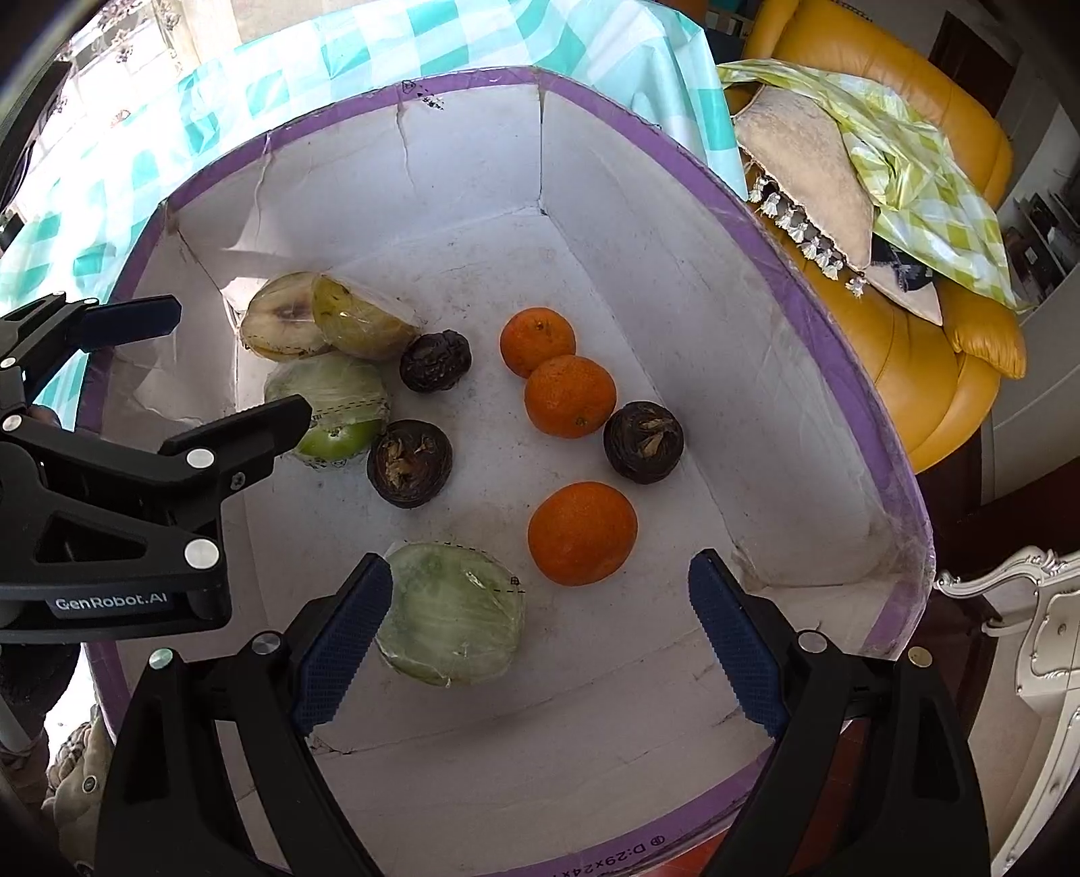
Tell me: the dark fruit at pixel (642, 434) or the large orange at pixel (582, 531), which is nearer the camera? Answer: large orange
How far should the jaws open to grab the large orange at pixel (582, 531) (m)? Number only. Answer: 0.044
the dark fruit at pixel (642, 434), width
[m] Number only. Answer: 0.038
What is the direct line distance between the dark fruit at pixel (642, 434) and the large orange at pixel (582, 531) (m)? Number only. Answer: 0.055
